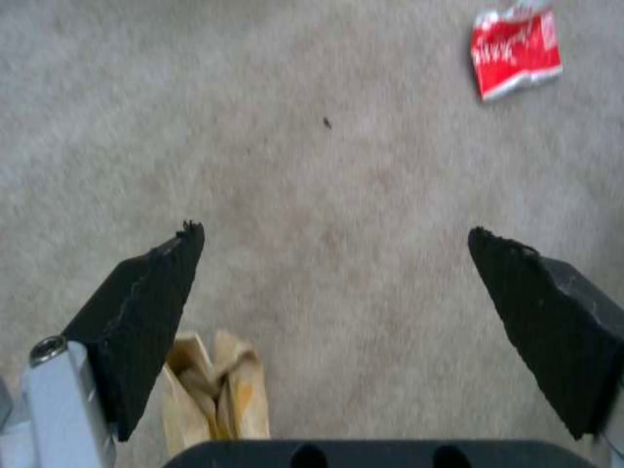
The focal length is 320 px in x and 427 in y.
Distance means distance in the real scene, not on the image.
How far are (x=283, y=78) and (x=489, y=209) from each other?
278 millimetres

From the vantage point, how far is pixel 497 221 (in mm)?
385

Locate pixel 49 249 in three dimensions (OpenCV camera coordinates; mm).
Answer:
(-235, 10, 279)

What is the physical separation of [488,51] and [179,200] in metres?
0.43

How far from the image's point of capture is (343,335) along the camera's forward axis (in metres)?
0.31

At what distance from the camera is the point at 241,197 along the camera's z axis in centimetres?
32.7

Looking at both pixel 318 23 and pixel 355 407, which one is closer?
pixel 355 407

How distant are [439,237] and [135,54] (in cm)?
37.6

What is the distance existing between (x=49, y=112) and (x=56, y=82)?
29 mm

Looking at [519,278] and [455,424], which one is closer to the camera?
[519,278]

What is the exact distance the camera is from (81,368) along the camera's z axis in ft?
0.21

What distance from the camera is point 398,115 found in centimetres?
40.0

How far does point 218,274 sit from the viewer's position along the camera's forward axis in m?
0.30

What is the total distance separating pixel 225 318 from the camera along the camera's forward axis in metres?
0.29

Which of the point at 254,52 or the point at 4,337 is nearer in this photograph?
the point at 4,337

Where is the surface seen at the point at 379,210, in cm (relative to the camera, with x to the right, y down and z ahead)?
(7.5, -2.0, 35.5)

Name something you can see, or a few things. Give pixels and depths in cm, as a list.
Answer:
- red-white packet (517, 54): 45.3 cm

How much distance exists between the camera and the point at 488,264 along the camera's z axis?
0.11 metres
